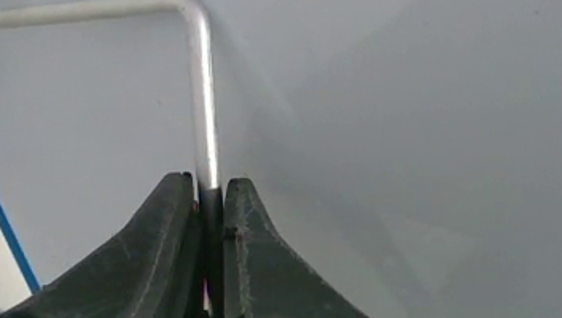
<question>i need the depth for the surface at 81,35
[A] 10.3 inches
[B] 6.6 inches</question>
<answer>B</answer>
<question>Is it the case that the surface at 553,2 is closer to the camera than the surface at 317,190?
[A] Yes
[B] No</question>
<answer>A</answer>
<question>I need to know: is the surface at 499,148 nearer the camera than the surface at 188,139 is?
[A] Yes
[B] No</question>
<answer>A</answer>
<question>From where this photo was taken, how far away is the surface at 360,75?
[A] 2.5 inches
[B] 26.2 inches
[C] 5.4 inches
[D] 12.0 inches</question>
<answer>C</answer>
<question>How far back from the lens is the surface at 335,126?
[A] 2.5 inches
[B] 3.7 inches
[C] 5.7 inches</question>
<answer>C</answer>
